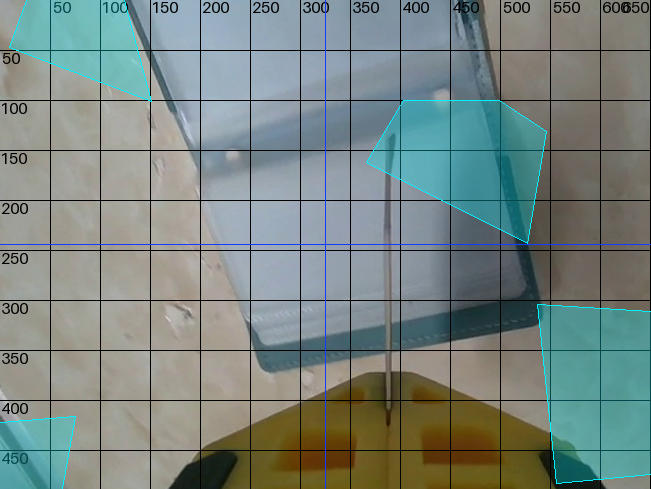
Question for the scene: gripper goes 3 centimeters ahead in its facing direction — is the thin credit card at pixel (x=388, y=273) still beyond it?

yes

